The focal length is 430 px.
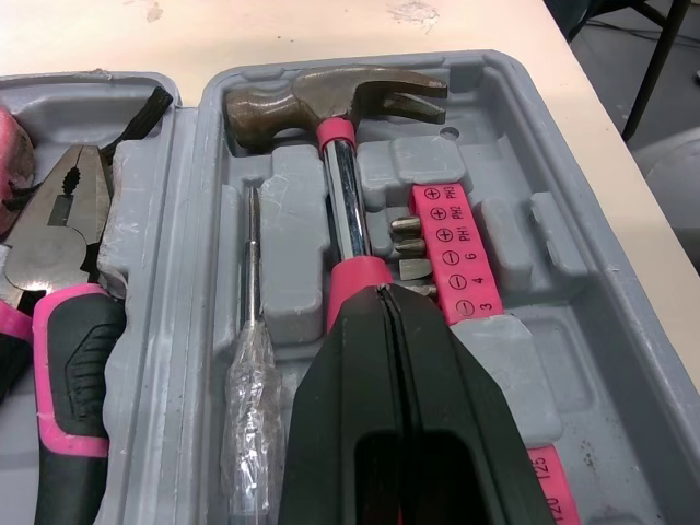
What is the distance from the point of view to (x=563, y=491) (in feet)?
0.290

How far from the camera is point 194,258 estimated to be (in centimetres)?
12.1

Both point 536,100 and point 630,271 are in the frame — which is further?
point 536,100

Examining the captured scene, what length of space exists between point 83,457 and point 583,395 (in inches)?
4.85

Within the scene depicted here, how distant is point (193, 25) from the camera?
0.677 feet

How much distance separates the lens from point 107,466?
0.318ft

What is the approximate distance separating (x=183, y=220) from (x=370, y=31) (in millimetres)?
133

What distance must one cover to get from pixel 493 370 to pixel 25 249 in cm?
13.5

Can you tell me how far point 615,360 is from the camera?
4.30 inches

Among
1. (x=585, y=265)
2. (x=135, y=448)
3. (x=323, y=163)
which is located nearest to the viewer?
(x=135, y=448)

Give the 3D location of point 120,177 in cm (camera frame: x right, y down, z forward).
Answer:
(-7.3, -2.8, 13.8)

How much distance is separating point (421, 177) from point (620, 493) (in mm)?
97

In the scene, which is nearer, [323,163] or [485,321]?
[485,321]

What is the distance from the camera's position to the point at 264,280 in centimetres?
11.8

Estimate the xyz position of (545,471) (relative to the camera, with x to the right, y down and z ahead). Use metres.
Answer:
(0.042, 0.044, 0.091)

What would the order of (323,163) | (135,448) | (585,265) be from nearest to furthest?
(135,448), (585,265), (323,163)

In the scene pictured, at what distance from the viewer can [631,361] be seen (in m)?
0.105

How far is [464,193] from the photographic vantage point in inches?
5.42

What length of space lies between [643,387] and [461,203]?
0.067 metres

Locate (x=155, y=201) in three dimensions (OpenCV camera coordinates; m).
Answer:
(-0.057, -0.019, 0.129)

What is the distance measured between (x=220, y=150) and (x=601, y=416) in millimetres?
136

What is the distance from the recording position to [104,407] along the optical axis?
101 millimetres

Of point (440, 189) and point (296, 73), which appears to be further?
point (296, 73)
